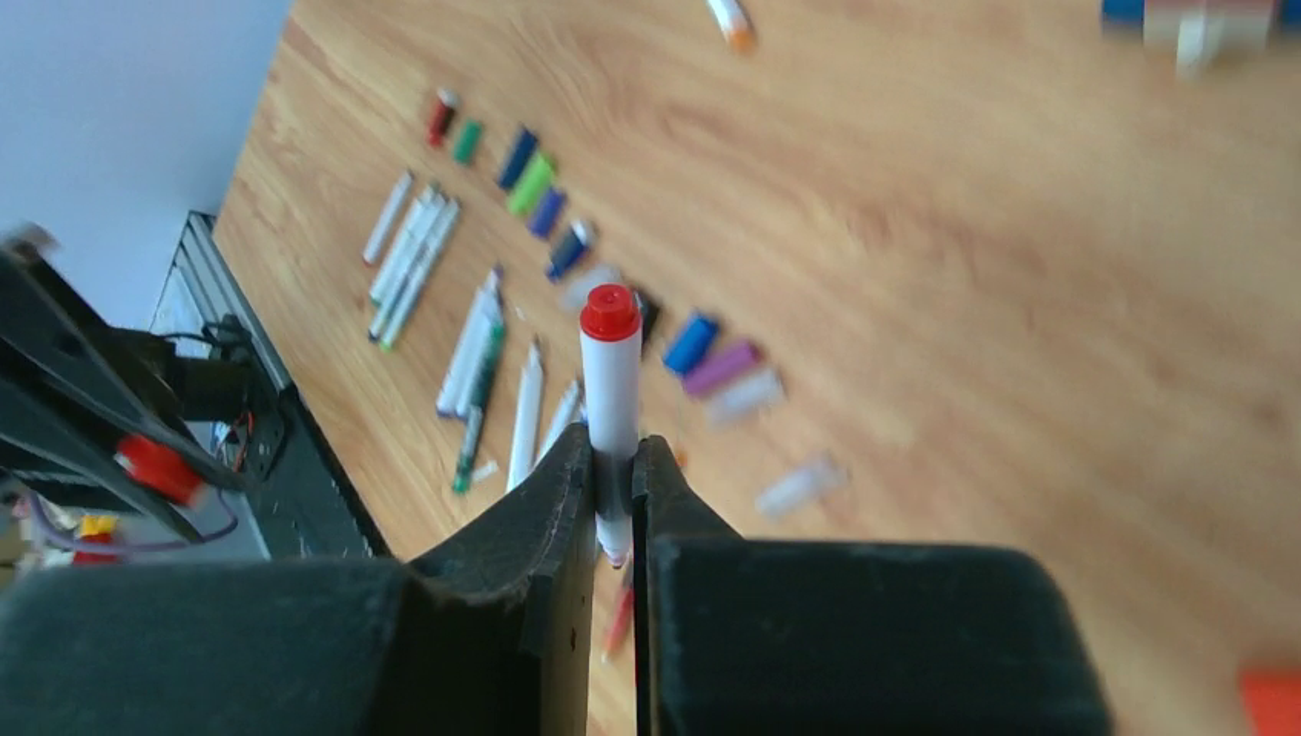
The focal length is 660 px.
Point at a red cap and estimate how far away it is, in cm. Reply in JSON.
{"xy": [611, 315], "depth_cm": 10.4}
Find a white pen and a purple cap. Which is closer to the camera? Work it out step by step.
White pen: pixel (408, 177), depth: about 50.8 cm
Purple cap: pixel (738, 359), depth: about 31.2 cm
Comparison: 31.2 < 50.8
Answer: purple cap
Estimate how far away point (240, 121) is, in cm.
78.0
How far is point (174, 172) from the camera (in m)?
0.770
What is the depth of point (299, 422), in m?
0.583
